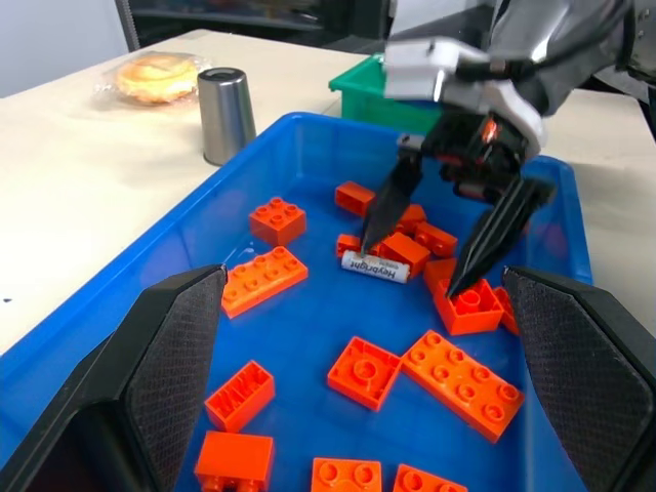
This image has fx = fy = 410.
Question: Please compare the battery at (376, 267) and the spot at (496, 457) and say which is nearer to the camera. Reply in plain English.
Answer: Pretty sure it's the spot at (496, 457).

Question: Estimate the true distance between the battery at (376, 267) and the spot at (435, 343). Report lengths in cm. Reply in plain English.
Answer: I get 6.7 cm.

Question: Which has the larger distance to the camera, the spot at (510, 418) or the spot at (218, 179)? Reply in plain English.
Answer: The spot at (218, 179), I'd say.

